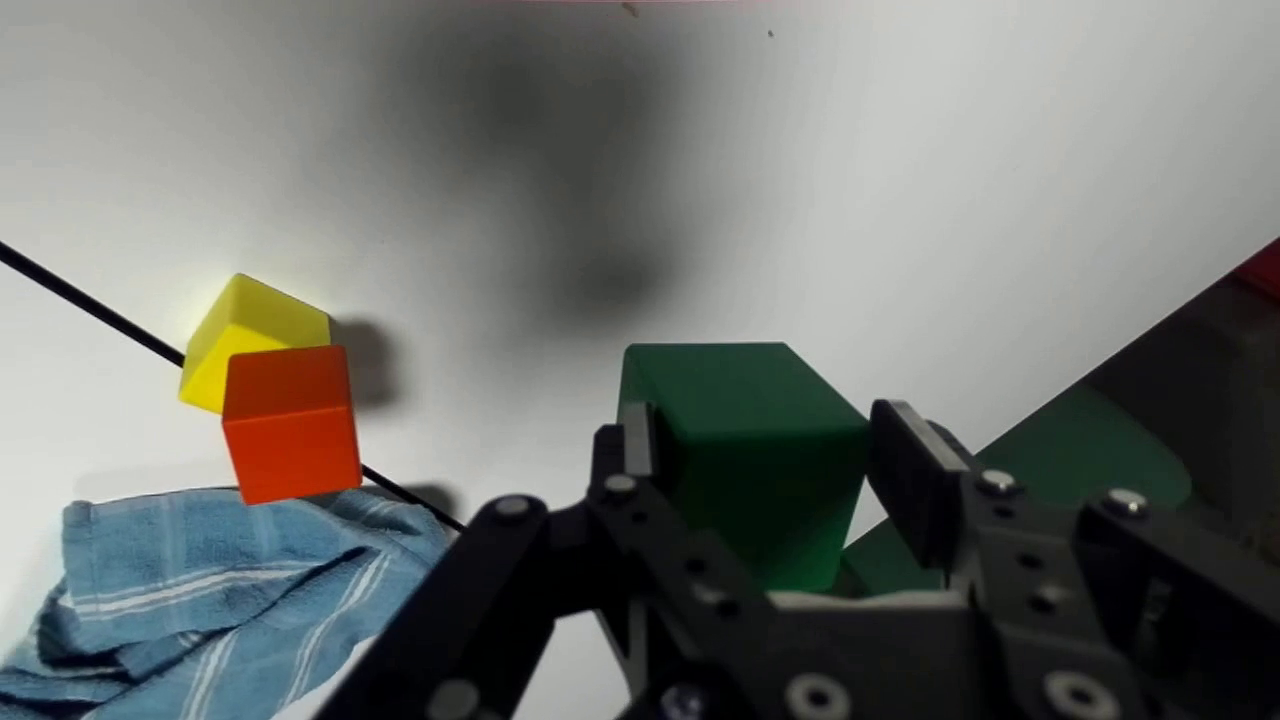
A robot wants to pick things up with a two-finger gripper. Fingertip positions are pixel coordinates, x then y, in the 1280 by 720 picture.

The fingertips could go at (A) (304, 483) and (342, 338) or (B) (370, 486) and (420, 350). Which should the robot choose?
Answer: A

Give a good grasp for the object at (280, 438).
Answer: [[201, 438], [388, 392]]

